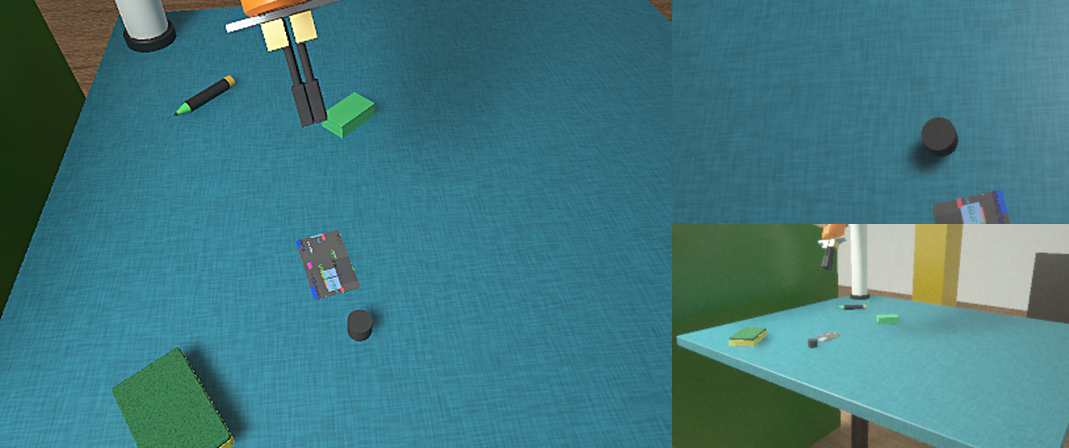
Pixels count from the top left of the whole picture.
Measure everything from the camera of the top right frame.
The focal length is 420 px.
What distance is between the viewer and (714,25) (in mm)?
440

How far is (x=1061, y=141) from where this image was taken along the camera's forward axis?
0.300 metres

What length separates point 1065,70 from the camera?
12.48 inches

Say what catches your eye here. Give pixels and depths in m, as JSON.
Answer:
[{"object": "cap", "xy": [939, 136], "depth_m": 0.309}]

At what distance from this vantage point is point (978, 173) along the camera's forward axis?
0.311 metres

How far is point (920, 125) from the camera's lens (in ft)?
1.110

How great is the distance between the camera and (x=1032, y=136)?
308mm

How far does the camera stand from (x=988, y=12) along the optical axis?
0.355m
